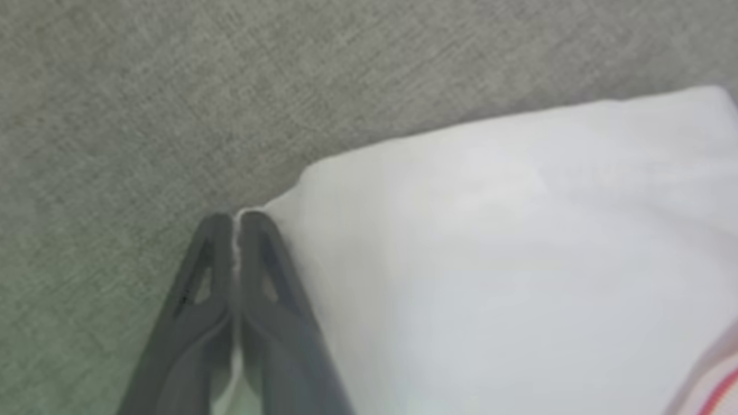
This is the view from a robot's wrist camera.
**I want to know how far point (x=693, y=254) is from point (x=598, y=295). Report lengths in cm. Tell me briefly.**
The Euclidean distance from point (x=693, y=254) to point (x=598, y=295) measures 2.4 centimeters.

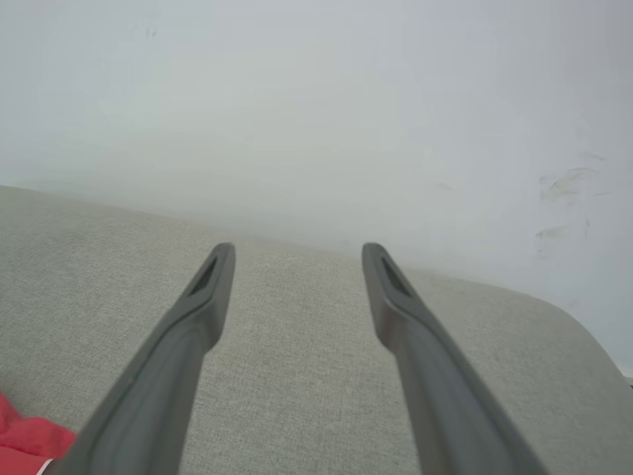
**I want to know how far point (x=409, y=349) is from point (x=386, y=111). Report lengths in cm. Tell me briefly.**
The Euclidean distance from point (x=409, y=349) to point (x=386, y=111) measures 52.9 centimeters.

